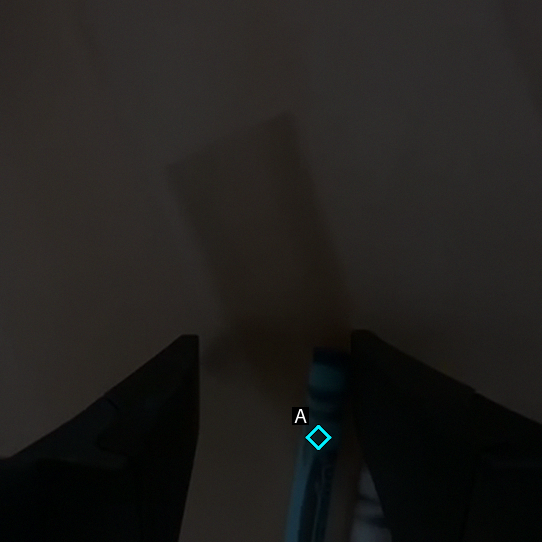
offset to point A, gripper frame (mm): right 8, down 13, back 10
